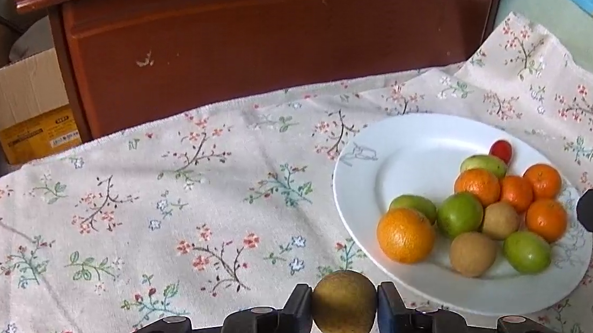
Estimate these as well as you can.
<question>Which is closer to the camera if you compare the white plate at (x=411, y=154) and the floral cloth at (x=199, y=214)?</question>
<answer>floral cloth</answer>
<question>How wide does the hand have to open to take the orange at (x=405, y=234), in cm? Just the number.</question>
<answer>3.4</answer>
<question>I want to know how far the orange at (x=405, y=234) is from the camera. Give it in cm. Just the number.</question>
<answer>22.3</answer>
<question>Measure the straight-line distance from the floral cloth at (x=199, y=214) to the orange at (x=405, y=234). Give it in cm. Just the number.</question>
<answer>14.1</answer>
